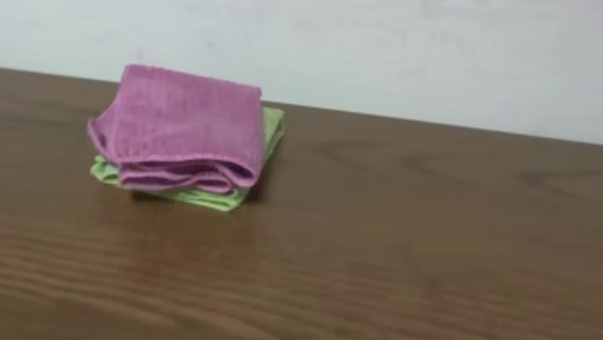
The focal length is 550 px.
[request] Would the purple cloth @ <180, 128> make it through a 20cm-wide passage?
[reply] Yes.
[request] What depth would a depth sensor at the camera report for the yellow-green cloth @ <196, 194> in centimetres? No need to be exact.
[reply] 44cm.
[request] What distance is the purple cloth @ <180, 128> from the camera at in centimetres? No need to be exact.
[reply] 43cm.
